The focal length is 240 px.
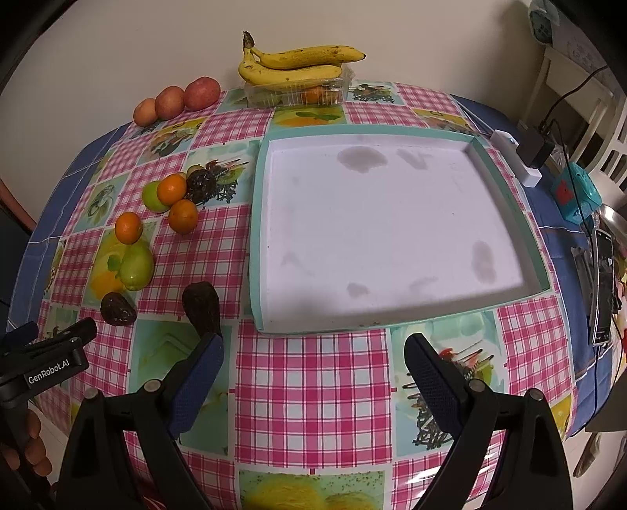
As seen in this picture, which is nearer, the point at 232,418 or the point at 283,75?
the point at 232,418

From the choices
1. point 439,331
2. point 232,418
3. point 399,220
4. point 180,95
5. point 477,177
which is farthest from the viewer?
point 180,95

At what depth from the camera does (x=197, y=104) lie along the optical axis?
1.188 ft

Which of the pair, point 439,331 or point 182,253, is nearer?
point 439,331

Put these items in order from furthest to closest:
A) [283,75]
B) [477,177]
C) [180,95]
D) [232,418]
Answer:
[180,95] → [283,75] → [477,177] → [232,418]

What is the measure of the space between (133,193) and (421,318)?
0.416 m

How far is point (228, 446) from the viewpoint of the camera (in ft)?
0.489

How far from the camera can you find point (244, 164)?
283 mm

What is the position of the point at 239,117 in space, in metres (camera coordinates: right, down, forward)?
(-0.124, -0.258, 0.337)

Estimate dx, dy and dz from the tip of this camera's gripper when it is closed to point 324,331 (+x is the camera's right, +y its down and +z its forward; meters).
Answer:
(0.009, 0.012, 0.053)

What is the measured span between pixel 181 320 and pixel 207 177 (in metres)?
0.159

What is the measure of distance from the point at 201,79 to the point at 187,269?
420 mm

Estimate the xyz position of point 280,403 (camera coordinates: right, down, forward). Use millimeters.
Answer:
(-25, 105, 167)

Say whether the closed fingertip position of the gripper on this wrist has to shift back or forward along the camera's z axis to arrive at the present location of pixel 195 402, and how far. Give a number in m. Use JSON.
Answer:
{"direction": "back", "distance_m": 0.057}

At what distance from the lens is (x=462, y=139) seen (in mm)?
258

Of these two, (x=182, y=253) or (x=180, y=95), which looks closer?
(x=182, y=253)

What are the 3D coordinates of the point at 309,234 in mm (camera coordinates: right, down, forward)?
(-3, -33, 226)

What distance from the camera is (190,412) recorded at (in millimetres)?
67

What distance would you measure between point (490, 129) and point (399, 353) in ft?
1.520

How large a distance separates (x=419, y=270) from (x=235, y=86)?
548 millimetres

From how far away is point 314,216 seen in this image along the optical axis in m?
0.235

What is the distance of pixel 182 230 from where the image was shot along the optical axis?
22.6cm

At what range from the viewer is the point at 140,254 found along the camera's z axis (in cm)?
20.0

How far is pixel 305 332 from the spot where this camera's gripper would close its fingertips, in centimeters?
4.6

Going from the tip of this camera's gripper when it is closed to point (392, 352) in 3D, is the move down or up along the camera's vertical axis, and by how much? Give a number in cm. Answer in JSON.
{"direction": "down", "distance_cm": 3.1}

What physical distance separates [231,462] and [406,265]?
0.762ft

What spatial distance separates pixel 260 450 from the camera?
148mm
